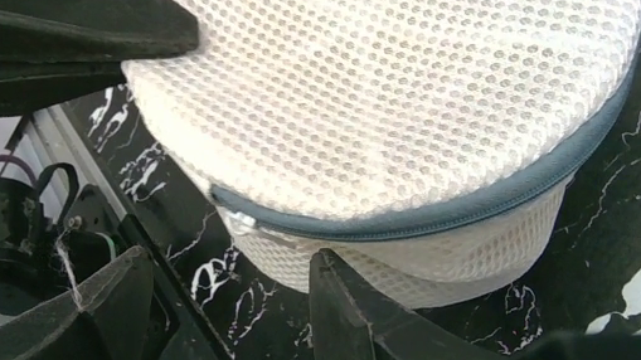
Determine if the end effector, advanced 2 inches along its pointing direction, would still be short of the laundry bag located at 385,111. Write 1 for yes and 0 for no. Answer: 0
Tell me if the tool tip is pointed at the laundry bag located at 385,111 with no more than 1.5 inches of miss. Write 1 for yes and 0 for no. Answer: 0
